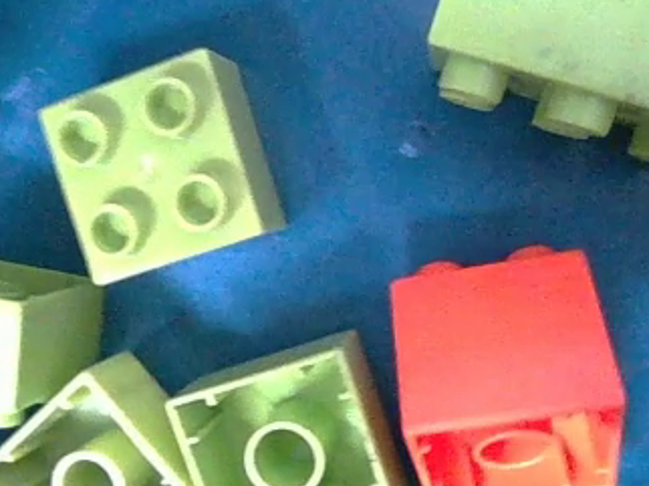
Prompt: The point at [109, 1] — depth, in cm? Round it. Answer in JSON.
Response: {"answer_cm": 16}

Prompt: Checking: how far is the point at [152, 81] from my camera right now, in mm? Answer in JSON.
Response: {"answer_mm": 130}

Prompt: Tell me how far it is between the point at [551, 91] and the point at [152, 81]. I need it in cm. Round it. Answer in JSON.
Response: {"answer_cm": 6}

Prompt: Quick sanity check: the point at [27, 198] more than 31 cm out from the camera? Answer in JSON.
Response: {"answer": false}

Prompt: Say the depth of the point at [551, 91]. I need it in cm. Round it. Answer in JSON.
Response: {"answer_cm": 12}

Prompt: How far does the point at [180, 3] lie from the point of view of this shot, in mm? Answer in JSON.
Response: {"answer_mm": 157}

